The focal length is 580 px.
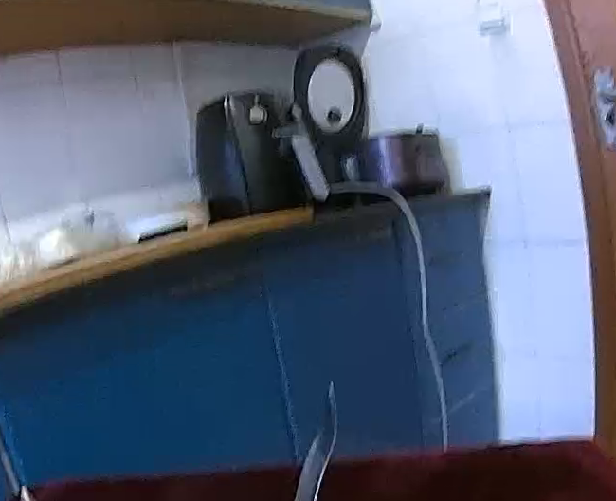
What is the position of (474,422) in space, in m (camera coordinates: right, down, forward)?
(0.440, 0.431, 1.430)

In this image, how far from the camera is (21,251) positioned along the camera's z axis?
948 mm

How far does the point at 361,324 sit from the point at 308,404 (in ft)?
0.660

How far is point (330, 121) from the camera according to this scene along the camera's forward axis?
1.546 meters

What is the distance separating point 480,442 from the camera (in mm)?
1459

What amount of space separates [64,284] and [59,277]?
1.3 cm

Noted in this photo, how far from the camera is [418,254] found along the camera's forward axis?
1233 mm

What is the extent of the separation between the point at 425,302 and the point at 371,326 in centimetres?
19.0

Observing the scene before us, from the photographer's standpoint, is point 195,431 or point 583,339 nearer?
point 195,431

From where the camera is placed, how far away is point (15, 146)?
1.143 meters

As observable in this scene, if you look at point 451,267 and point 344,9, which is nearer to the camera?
point 451,267

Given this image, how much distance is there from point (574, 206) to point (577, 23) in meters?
0.451

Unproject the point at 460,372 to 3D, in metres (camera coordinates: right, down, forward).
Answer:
(0.376, 0.287, 1.378)

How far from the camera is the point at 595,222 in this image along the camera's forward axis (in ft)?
4.140

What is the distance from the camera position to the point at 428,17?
1.474 metres

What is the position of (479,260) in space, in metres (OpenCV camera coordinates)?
(0.439, 0.010, 1.471)

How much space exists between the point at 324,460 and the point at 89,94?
50.43 inches

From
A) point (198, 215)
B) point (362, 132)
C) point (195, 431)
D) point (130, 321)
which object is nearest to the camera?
point (130, 321)

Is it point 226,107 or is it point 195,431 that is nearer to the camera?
point 195,431

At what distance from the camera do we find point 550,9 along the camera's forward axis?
1.233 metres

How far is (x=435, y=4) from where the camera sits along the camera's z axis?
1452 mm

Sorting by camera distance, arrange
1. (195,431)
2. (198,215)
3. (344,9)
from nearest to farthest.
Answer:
1. (195,431)
2. (198,215)
3. (344,9)

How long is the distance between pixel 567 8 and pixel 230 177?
88.3 cm
